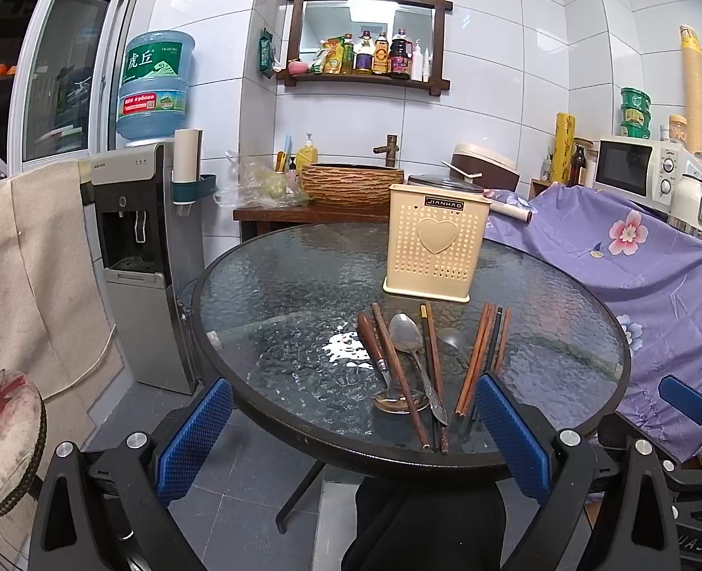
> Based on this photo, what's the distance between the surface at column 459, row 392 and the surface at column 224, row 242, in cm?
Close to 104.8 cm.
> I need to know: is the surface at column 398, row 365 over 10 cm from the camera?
Yes
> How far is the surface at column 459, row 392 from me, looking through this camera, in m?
I'd estimate 0.266 m.
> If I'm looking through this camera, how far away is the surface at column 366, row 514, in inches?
Approximately 11.5 in.
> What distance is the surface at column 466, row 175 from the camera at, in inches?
I'd say 38.7 in.
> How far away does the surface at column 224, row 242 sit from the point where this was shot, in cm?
I'd estimate 108.9 cm.
